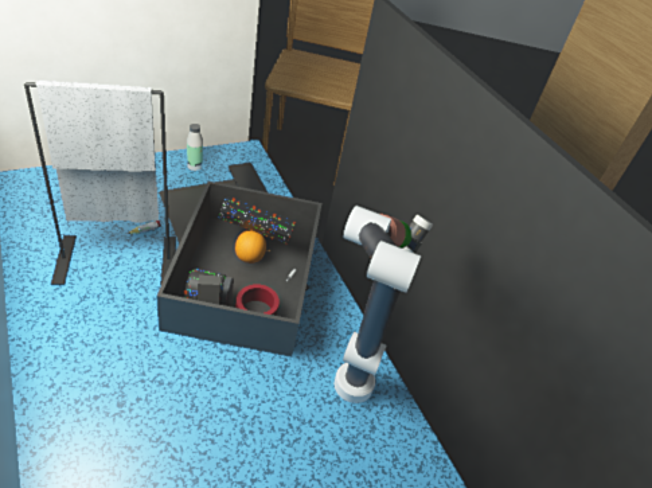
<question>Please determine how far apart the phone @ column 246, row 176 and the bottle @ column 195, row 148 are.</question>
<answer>About 0.17m</answer>
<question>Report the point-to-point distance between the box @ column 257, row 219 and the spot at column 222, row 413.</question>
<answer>About 0.47m</answer>
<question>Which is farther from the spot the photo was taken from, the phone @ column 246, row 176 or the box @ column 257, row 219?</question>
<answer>The phone</answer>
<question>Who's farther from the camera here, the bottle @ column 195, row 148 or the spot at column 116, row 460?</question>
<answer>The bottle @ column 195, row 148</answer>
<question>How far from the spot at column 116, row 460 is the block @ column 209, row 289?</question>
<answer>About 0.37m</answer>
